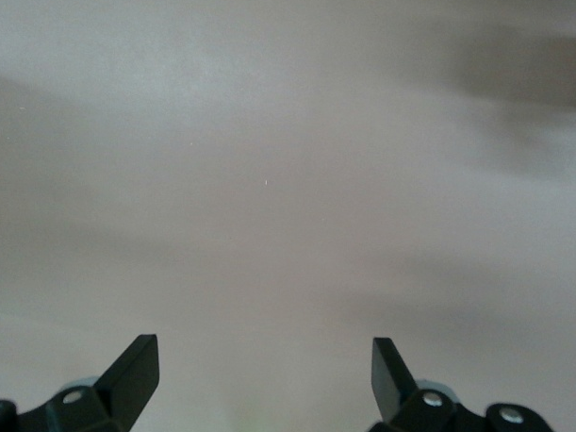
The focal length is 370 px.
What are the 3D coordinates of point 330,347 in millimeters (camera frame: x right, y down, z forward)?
(72, 221, 612)

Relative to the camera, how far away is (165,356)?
2.105 feet

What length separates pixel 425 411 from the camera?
0.10 metres

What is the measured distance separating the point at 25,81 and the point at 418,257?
67.4cm

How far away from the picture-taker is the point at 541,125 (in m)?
0.52

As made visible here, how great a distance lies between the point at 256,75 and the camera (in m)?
0.54

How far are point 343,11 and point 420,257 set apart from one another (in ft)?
1.26

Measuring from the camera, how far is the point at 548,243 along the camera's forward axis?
21.63 inches

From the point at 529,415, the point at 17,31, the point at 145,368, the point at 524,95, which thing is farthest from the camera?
the point at 17,31

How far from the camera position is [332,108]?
539 mm

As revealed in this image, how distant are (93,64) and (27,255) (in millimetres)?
342

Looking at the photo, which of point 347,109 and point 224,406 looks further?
point 224,406

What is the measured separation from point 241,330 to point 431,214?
0.36m

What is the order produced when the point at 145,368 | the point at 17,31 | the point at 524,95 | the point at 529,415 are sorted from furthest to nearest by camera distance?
1. the point at 17,31
2. the point at 524,95
3. the point at 145,368
4. the point at 529,415

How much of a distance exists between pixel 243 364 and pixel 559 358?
1.707ft

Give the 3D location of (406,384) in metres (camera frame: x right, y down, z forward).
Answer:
(0.039, 0.055, 0.118)

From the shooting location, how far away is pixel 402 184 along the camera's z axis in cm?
55.2

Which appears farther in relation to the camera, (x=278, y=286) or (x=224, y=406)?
(x=224, y=406)

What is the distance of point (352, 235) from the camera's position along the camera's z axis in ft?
1.88

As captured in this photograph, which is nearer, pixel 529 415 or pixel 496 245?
pixel 529 415

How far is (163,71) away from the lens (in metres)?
0.55

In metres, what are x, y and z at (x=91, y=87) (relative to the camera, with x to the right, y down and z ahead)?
(-0.304, -0.199, 0.563)

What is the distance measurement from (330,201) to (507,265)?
295 mm
